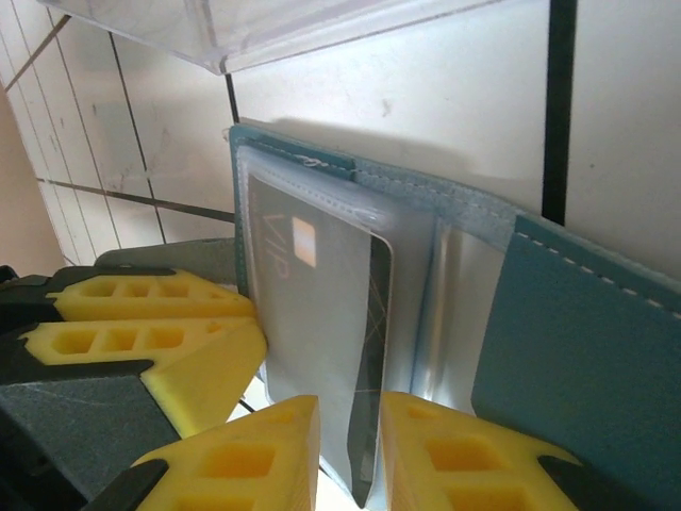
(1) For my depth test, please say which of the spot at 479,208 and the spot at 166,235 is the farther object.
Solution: spot at 166,235
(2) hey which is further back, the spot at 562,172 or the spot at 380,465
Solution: spot at 380,465
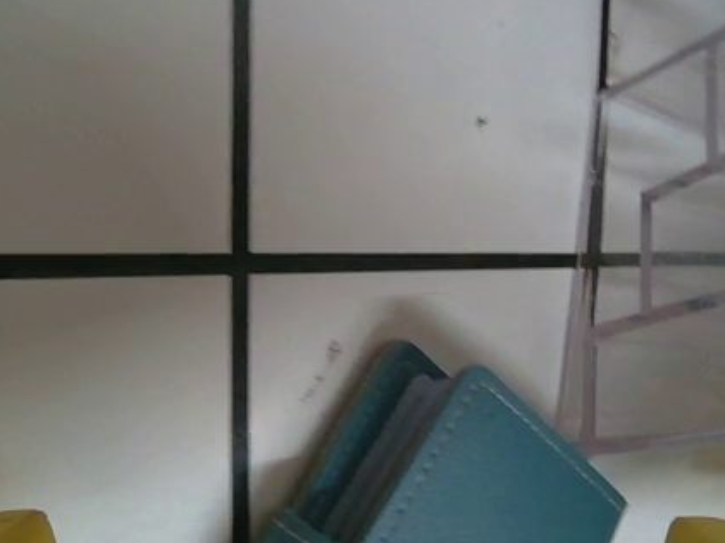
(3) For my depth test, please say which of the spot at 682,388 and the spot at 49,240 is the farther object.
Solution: spot at 682,388
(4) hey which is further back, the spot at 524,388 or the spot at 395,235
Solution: spot at 524,388
